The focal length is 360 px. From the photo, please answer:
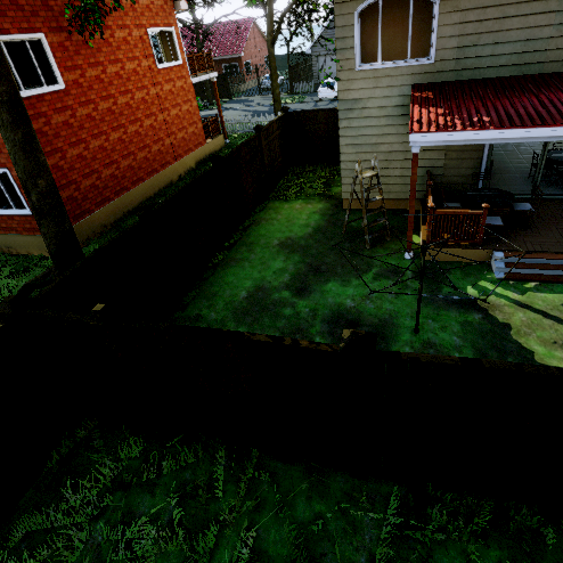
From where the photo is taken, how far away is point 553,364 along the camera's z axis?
6.03 meters

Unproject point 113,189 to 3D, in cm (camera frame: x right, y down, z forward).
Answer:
(-601, -333, 1321)

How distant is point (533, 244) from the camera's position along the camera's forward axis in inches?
326

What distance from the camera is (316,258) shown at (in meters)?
9.75

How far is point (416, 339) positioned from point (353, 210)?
6.05 m

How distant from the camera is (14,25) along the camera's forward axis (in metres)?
9.55

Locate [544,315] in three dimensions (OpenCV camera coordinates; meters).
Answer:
(5.13, 0.64, 6.95)

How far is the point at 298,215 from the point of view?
39.6 feet

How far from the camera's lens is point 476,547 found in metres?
4.23

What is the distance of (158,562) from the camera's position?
4.61 meters

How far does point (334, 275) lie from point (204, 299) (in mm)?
3220

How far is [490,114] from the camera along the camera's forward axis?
725 cm

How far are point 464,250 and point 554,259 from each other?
5.96ft

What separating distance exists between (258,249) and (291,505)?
6934 mm

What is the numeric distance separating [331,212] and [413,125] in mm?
4735

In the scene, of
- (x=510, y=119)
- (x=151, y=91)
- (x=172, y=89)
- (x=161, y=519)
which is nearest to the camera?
(x=161, y=519)

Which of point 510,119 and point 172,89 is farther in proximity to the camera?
point 172,89

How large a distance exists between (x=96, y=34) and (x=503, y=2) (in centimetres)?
1200

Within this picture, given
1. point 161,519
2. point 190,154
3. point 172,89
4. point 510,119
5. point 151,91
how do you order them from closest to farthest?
point 161,519
point 510,119
point 151,91
point 172,89
point 190,154

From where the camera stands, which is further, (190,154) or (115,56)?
(190,154)

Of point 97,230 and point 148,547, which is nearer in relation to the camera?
point 148,547

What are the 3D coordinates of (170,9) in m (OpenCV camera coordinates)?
(-4.72, -11.65, 15.31)

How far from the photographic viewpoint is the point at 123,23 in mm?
12982
